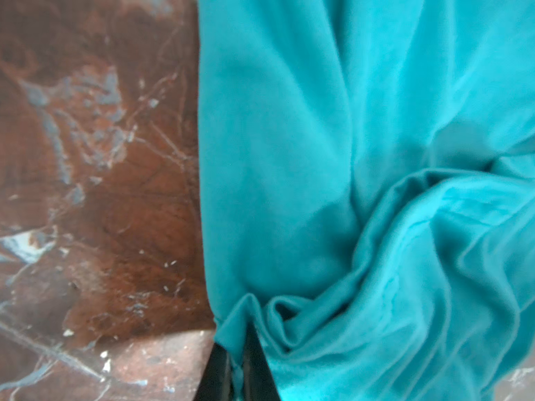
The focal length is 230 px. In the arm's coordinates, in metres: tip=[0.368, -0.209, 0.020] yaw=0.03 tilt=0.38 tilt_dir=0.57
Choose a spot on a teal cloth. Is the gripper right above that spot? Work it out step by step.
Teal cloth: at (385, 117)
Going straight down, the gripper lands at: (227, 323)
Error right in the image ≈ 0.057 m
Error up in the image ≈ 0.080 m
Image right, in the arm's axes = (cos(yaw), sin(yaw)) = (cos(0.03), sin(0.03)) = (1.000, 0.030)
Image up, in the arm's axes = (-sin(yaw), cos(yaw)) = (-0.030, 1.000)
Move = error right × image right + error up × image up = 0.057 × (1.000, 0.030) + 0.080 × (-0.030, 1.000) = (0.055, 0.082) m
New position = tip + move = (0.368, -0.209) + (0.055, 0.082) = (0.423, -0.127) m
Distance to move = √(0.055² + 0.082²) = 0.099 m
Lined up (within 0.02 m)? 0.099 ≥ 0.02, so no
